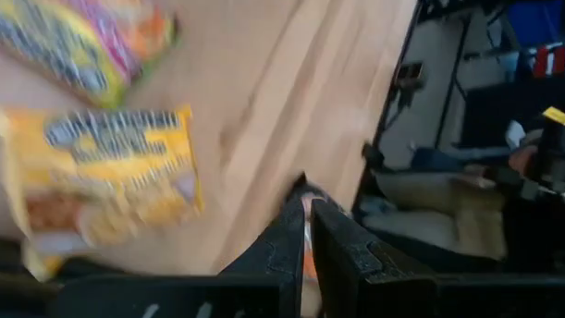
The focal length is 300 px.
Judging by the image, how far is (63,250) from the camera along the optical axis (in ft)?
0.710

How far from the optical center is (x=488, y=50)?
94.48 inches

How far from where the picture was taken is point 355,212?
0.468m

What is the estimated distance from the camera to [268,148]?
36.6 cm

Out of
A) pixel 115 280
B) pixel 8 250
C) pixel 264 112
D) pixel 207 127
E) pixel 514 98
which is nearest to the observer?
pixel 115 280

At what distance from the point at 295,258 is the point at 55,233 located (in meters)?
0.231

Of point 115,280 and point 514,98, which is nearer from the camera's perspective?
point 115,280

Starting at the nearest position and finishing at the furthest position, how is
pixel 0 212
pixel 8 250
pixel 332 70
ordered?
pixel 8 250, pixel 0 212, pixel 332 70

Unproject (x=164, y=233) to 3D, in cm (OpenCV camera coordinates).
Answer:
(-11.3, 7.1, 28.6)

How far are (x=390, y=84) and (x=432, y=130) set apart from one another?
1840 millimetres

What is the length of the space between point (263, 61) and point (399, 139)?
1.702m

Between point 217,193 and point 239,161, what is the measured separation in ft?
0.144

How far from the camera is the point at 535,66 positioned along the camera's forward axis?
2.477 m

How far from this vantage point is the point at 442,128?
222.5 cm

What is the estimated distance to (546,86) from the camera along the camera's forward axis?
2102mm

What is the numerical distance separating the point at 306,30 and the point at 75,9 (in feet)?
0.885

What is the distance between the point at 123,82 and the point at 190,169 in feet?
0.297

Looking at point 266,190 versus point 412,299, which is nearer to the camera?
point 412,299

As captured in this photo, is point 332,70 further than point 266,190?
Yes

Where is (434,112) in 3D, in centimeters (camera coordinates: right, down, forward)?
(109.5, -33.8, 215.3)

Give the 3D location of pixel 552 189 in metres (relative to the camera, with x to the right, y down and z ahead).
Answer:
(0.449, 0.051, 0.493)

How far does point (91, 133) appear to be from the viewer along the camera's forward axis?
22.7 centimetres

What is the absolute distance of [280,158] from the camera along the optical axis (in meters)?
0.378
